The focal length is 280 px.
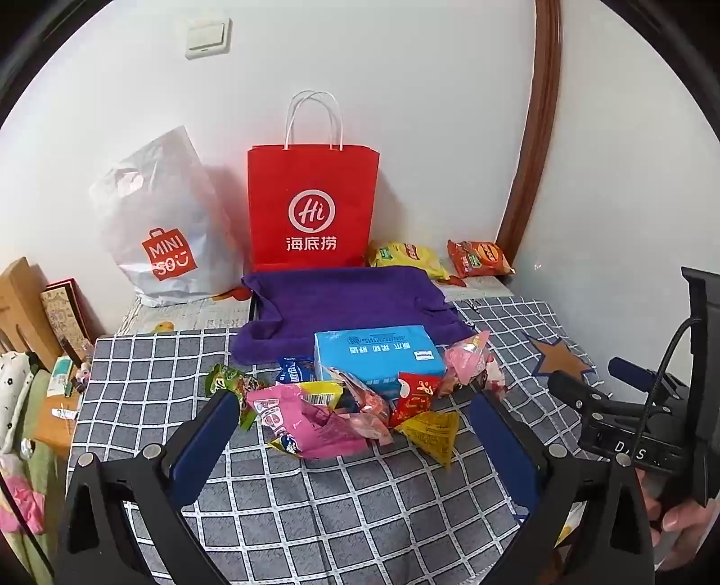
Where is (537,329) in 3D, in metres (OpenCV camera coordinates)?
(0.394, 0.036, 0.502)

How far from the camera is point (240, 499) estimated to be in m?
0.215

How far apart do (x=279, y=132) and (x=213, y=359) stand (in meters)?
0.432

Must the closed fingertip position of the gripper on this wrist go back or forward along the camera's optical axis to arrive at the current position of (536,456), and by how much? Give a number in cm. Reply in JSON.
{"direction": "back", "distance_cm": 7.0}

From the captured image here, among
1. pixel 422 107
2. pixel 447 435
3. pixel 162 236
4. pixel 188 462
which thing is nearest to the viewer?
pixel 188 462

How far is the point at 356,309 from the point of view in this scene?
0.497m

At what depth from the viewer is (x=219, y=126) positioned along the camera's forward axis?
39.7 cm

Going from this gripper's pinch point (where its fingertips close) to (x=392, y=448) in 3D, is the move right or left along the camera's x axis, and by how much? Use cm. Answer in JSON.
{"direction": "right", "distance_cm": 4.5}

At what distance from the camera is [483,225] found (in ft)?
2.339

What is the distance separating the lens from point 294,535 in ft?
0.642

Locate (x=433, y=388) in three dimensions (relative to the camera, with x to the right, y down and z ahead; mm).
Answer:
(95, 91, 313)

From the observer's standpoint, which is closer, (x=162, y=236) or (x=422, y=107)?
(x=162, y=236)

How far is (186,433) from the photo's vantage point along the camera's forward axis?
0.071 m

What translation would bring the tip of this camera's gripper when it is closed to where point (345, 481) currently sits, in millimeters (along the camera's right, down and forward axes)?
(-9, 140, 118)

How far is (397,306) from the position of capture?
0.514 meters

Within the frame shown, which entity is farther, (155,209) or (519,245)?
(519,245)

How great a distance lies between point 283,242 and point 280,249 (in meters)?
0.017

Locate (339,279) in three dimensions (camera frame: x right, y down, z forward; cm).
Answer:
(-2.9, -6.7, 55.1)

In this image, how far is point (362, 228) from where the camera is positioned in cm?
51.6

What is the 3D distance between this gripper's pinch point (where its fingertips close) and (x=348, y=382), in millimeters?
148

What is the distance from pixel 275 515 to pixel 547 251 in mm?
811

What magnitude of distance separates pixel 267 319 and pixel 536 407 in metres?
0.450

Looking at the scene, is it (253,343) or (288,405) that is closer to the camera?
(288,405)

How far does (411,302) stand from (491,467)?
1.095 ft

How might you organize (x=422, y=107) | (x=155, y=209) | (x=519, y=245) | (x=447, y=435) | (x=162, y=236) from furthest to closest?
1. (x=519, y=245)
2. (x=422, y=107)
3. (x=162, y=236)
4. (x=155, y=209)
5. (x=447, y=435)

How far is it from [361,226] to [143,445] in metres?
0.507

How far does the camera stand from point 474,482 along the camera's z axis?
0.251 meters
